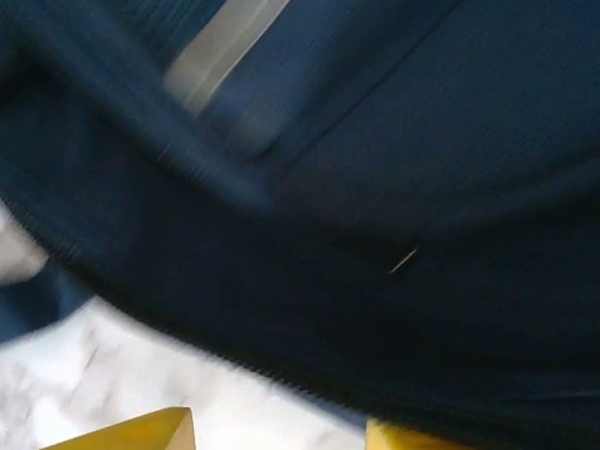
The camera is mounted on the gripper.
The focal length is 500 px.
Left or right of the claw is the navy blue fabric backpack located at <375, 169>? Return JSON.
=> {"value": "right"}
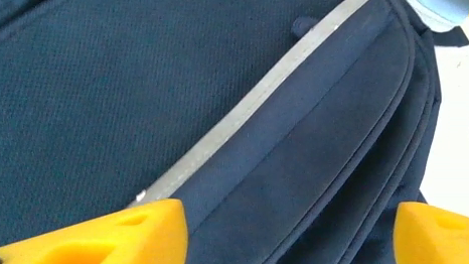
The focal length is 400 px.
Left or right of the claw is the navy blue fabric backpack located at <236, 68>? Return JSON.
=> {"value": "left"}
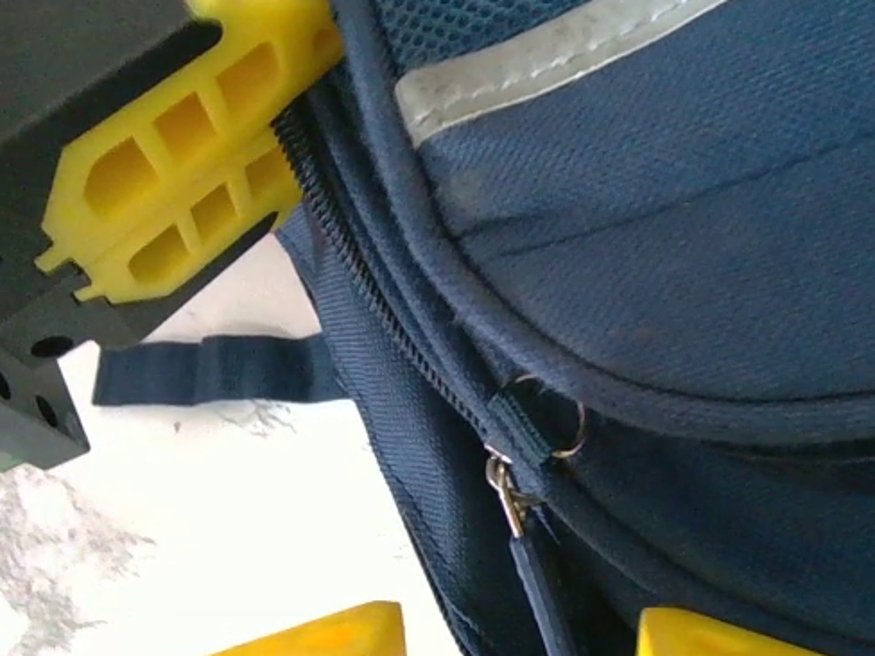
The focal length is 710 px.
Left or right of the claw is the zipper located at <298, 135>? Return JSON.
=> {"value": "left"}
